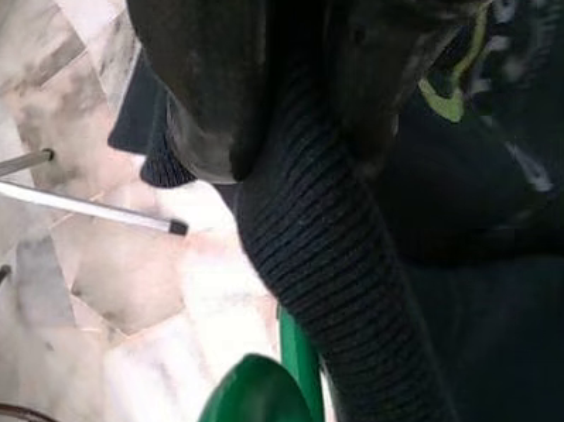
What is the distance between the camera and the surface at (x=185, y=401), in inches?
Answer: About 38.3 in from the camera.
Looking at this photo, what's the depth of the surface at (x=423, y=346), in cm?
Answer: Approximately 7.7 cm.
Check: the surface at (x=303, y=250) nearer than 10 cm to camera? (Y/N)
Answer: Y
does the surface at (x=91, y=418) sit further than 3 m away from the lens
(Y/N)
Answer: N
